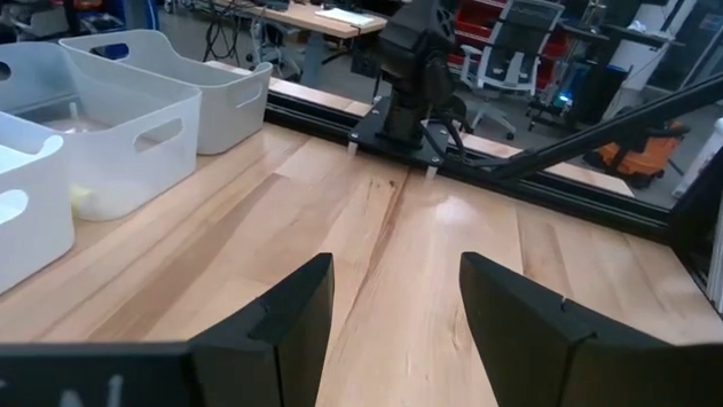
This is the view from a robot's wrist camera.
the point at [540, 224] distance from viewpoint = 16.9 inches
the point at [354, 17] depth value = 74.3 inches
less depth (the point at [481, 28] vs the point at [135, 46]) = the point at [135, 46]
closest between the point at [659, 34] and the point at [557, 271] = the point at [557, 271]
depth to the point at [521, 283] = 3.2 inches
